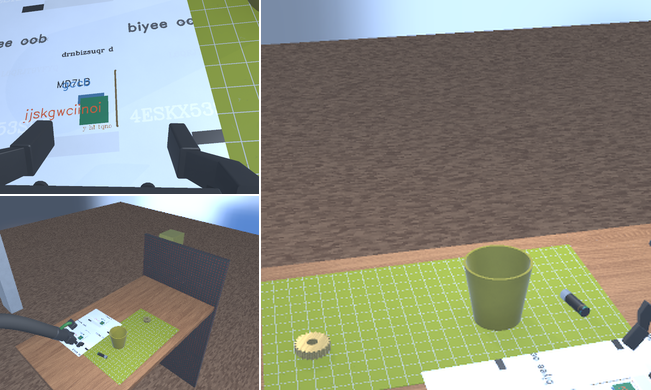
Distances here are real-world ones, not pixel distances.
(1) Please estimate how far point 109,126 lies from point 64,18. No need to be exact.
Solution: The distance of point 109,126 from point 64,18 is about 12 centimetres.
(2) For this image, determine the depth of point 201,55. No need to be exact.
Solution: From where the picture was taken, point 201,55 is about 16 centimetres away.
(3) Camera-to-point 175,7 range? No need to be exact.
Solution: The camera is separated from point 175,7 by 19 centimetres.
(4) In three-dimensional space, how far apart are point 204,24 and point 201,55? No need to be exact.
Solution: The straight-line distance between point 204,24 and point 201,55 is 3 centimetres.
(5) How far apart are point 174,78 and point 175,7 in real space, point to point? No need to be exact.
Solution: Point 175,7 lies at a distance from point 174,78 of about 8 centimetres.
